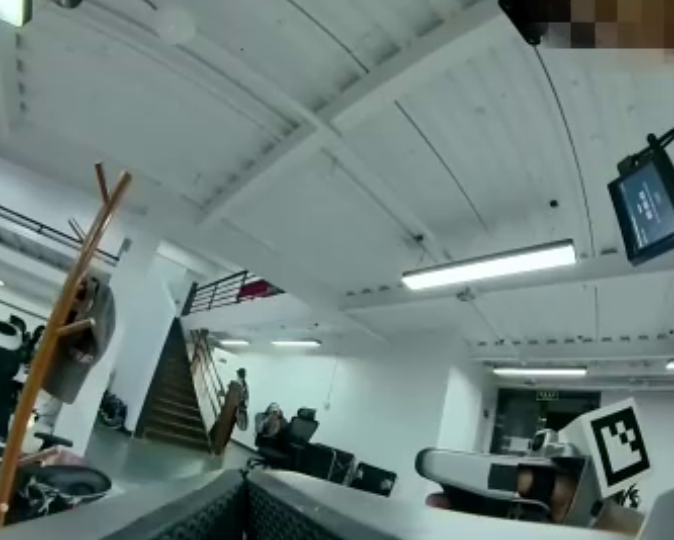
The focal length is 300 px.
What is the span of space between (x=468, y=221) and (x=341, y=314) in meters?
2.039

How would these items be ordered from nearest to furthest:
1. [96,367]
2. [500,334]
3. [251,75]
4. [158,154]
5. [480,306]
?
[251,75]
[96,367]
[158,154]
[480,306]
[500,334]

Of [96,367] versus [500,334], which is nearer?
[96,367]

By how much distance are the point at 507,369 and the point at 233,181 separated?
492.3 centimetres

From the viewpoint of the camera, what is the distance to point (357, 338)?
4.993m

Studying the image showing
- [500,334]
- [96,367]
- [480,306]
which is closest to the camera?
[96,367]

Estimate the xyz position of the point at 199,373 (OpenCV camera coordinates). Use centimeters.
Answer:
(-235.5, 180.2, 477.0)

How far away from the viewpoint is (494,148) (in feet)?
5.978

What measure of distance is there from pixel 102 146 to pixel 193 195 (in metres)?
0.905

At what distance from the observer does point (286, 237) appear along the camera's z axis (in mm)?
3030

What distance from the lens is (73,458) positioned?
129.0cm

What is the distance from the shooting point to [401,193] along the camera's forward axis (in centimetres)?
228.2

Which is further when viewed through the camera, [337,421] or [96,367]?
[337,421]

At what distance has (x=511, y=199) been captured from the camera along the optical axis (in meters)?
2.136

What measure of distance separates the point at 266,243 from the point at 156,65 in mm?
1983

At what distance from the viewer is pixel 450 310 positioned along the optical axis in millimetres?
3792

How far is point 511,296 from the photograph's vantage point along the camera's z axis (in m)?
3.197

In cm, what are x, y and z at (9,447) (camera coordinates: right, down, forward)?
(-58.3, 31.8, 28.7)

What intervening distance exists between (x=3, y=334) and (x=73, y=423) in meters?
0.845

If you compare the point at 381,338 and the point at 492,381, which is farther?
the point at 492,381

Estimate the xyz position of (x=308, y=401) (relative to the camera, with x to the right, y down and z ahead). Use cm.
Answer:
(-39.4, 218.1, 484.2)

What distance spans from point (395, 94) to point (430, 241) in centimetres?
148.2

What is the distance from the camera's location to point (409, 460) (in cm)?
359.1
